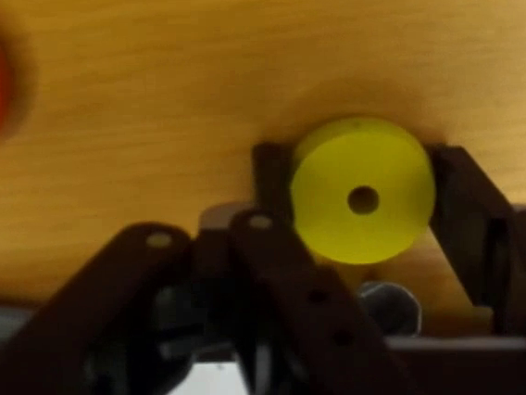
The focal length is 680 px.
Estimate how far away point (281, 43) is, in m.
0.163
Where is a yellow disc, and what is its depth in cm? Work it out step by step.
Location: (364, 172)
Edge pixels: (361, 117), (361, 265)
Span in pixels = 265 - 117 = 148 px
Real span ~ 3.7 cm
Depth = focal length * real span / span in pixels = 680 * 3.7 / 148 = 17.0 cm
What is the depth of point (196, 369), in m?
0.163
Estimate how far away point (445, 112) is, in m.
0.171
